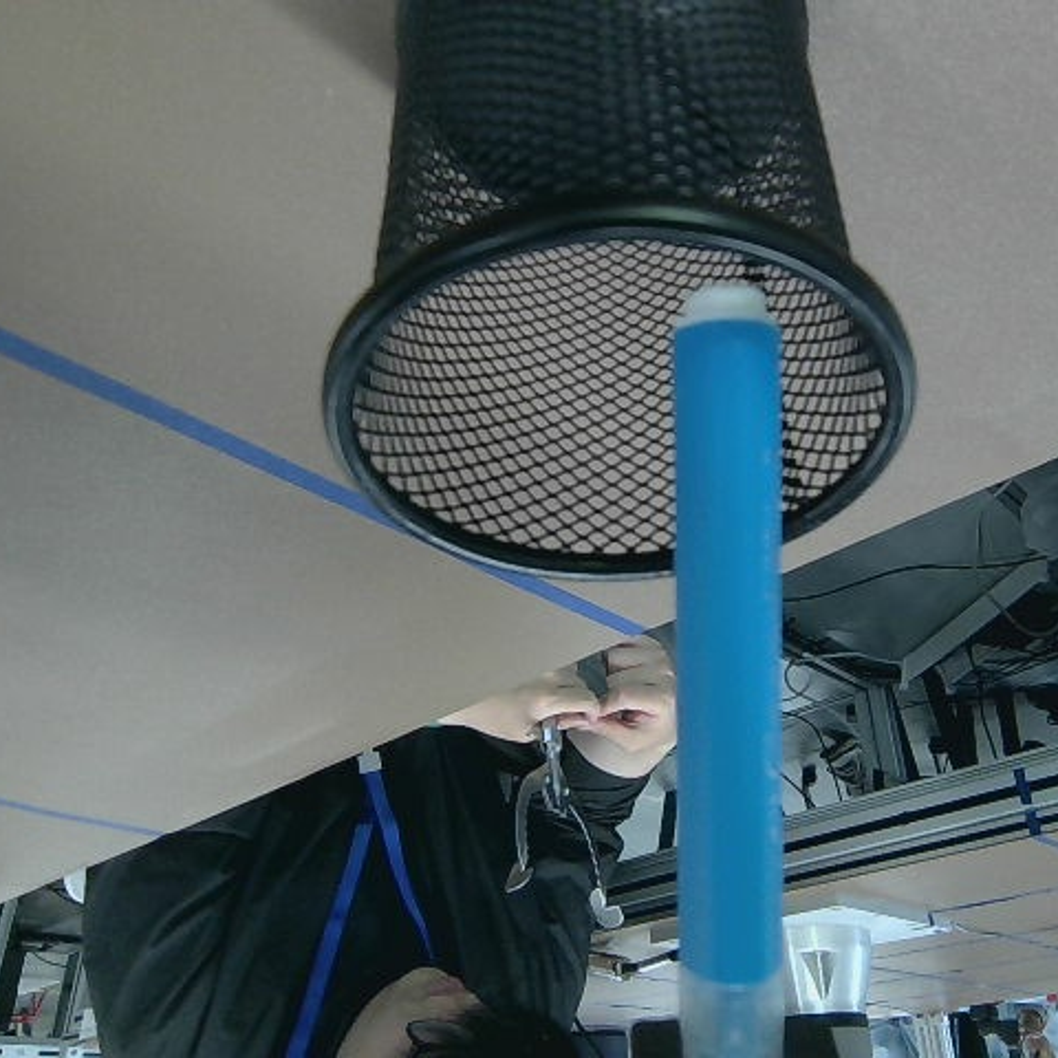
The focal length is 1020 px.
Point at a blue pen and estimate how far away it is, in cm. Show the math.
Position in the image: (728, 662)
Endpoints: (677, 670), (781, 669)
Size in pixels = √((781 - 677)² + (670 - 669)²) = 104 px
True size ≈ 1.2 cm
Depth = focal length × true size / size in pixels = 1020 × 1.2 / 104 = 11.8 cm
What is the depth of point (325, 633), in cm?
42.3
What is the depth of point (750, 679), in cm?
11.6
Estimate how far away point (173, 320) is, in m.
0.265
